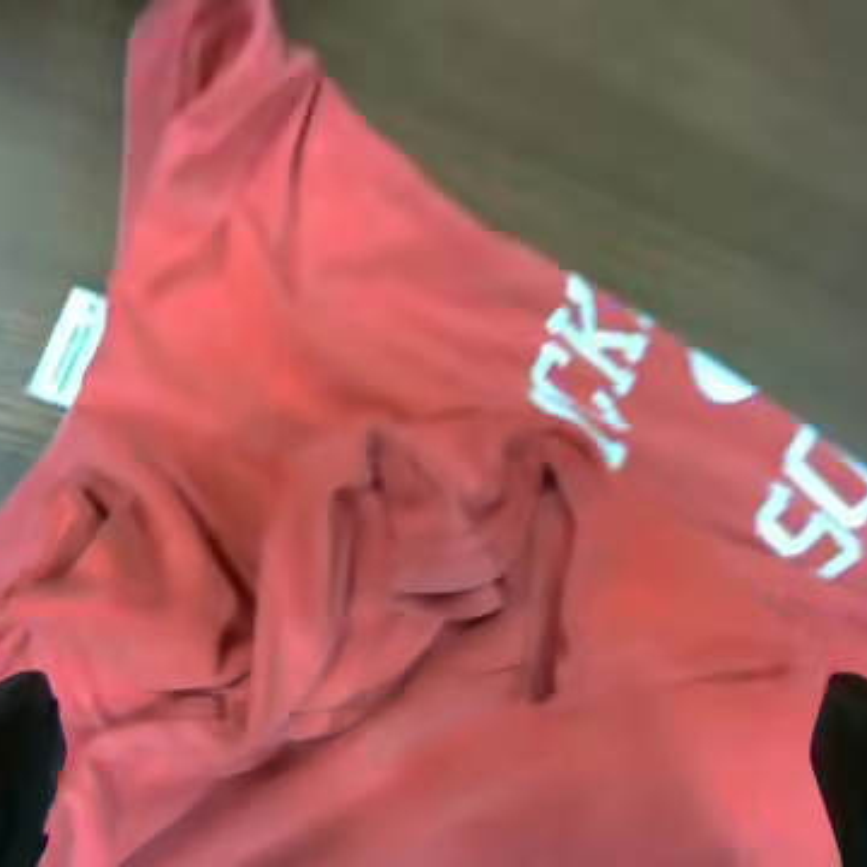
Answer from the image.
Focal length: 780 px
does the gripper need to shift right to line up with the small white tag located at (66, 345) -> no
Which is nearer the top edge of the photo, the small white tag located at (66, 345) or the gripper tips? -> the small white tag located at (66, 345)
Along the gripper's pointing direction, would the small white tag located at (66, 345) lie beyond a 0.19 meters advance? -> no
